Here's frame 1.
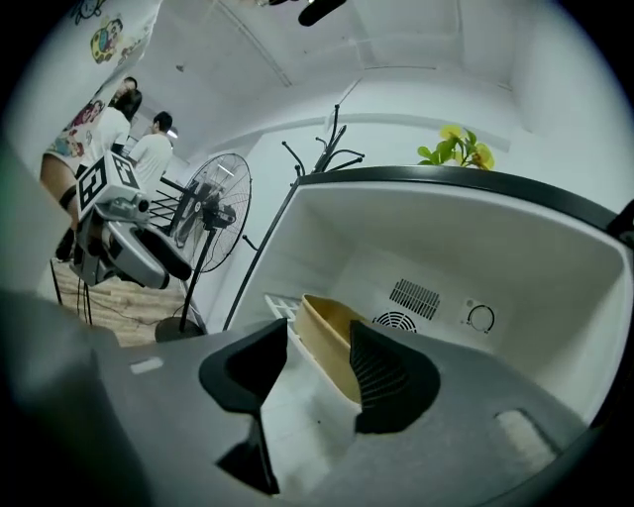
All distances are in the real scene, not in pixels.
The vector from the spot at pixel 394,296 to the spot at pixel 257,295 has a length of 25.4 cm.
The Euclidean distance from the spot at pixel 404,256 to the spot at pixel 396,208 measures 15.7 cm.
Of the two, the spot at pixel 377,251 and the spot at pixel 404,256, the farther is the spot at pixel 377,251.
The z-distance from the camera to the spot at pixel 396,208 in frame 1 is 13.7 cm.
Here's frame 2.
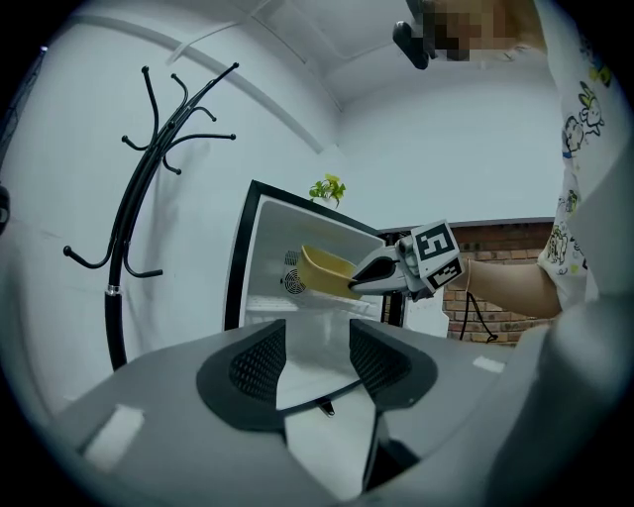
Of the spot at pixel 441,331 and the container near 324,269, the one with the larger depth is the spot at pixel 441,331.
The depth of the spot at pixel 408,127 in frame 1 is 67.4 cm.
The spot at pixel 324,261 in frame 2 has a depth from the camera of 36.6 cm.
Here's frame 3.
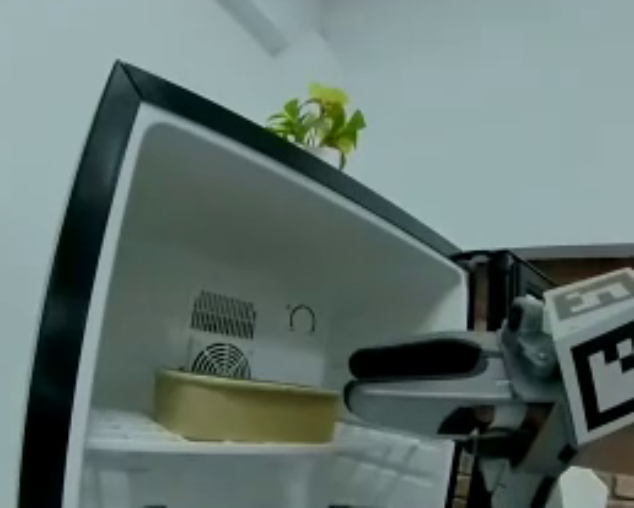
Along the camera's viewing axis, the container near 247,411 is 25.0 cm out.
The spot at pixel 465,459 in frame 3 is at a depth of 35.4 cm.
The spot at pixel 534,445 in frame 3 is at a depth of 18.0 cm.
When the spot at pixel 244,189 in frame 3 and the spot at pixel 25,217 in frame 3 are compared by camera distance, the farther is the spot at pixel 25,217 in frame 3.
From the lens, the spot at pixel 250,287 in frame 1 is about 23.6 cm away.
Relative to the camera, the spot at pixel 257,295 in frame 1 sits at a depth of 24.6 cm.
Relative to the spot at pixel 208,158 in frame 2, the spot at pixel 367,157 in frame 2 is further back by 51.0 cm.
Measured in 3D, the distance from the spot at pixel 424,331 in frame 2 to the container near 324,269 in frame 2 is 43.5 cm.
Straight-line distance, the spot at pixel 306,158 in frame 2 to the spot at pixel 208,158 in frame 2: 65.2 cm.
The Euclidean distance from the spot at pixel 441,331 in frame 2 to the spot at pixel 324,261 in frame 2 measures 56.7 cm.
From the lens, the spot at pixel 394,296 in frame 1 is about 26.1 cm away.
